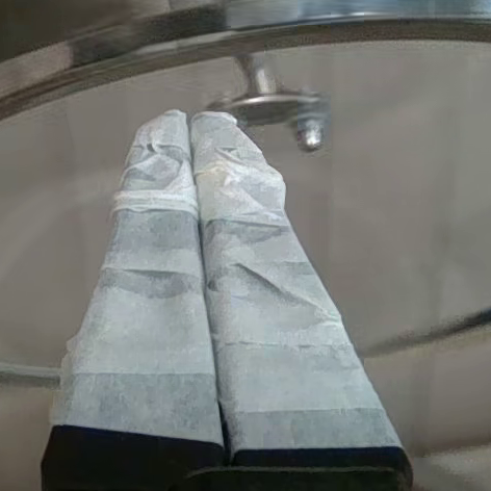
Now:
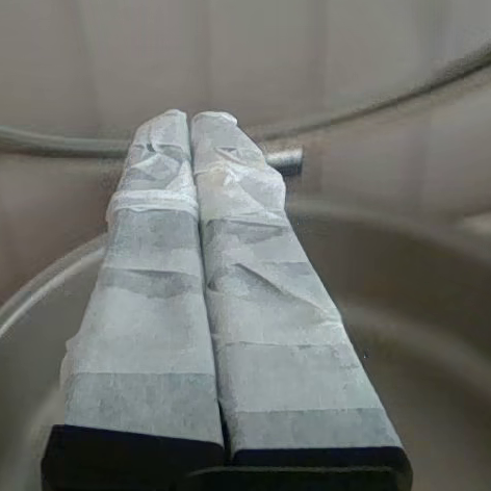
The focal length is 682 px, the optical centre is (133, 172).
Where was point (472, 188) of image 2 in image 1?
[478, 415]
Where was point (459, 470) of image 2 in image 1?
out of view
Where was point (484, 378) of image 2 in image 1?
out of view
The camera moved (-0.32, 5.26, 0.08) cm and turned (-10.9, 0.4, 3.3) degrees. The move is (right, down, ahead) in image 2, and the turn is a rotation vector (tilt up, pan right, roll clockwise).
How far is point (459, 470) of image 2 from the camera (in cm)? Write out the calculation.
Match in image 1: out of view, so can't triangulate
Estimated depth ≈ 35.4 cm
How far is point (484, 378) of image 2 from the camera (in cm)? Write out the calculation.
Match in image 1: out of view, so can't triangulate
Estimated depth ≈ 36.2 cm
